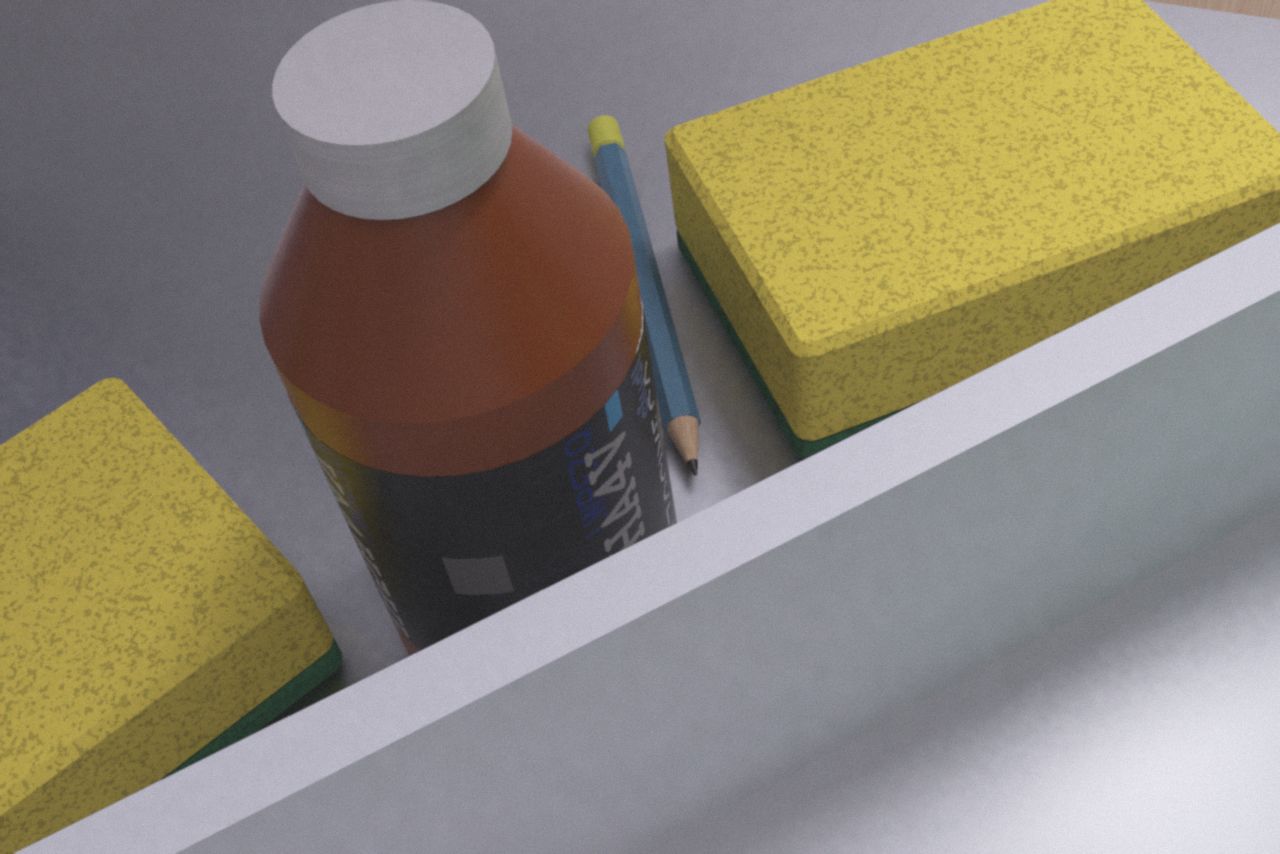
How far back from the lens is the pencil at 652,293?
A) 33 cm B) 69 cm
A

Next, the distance between the sponge at 961,204 and the point at 212,601.
A) 16 cm B) 7 cm C) 11 cm
A

Between the bottle at 456,325 and the point at 1049,568, which is at greater depth?
A) the bottle at 456,325 B) the point at 1049,568
B

In this picture, how far from the camera is the sponge at 961,204?
A) 42 cm B) 60 cm C) 84 cm D) 30 cm
D

What distance separates the point at 515,516 from the camera?
A) 23 cm B) 11 cm C) 5 cm
A

If I'm looking through this camera, how far away is the point at 126,677?
A) 26 cm B) 97 cm C) 50 cm
A

Work out how far the point at 234,317 is from the camera's viewpoint.
A) 56 cm B) 35 cm C) 89 cm
B

